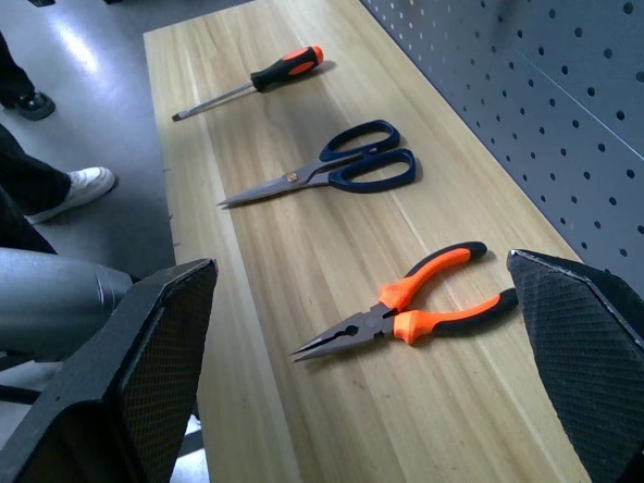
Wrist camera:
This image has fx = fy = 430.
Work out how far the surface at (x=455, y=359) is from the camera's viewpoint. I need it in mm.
277

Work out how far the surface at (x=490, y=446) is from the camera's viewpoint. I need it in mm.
245

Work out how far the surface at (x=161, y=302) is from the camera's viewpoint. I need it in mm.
73

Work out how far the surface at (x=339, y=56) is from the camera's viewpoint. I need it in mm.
492

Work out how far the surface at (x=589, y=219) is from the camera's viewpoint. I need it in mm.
287

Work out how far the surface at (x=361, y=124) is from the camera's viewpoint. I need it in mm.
412

